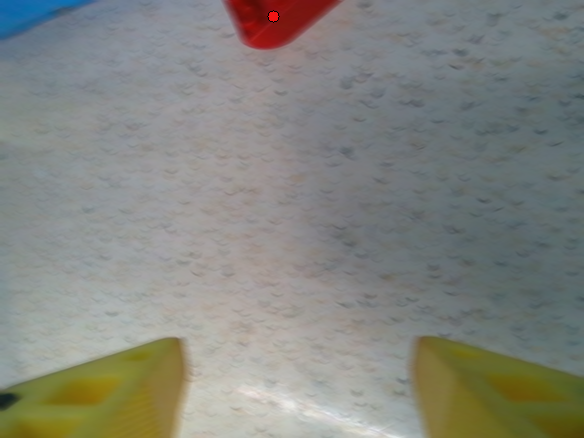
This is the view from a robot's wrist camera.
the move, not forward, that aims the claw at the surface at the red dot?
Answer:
1.1 centimeters left; 8.5 centimeters up
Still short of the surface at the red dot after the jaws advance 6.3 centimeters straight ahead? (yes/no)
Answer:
yes
